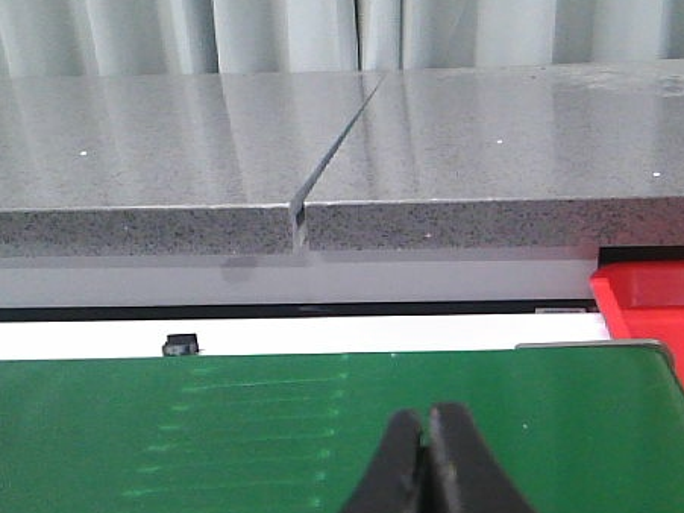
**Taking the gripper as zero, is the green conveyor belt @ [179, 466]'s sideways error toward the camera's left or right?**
left

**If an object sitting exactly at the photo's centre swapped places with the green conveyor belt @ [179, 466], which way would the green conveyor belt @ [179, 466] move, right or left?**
right

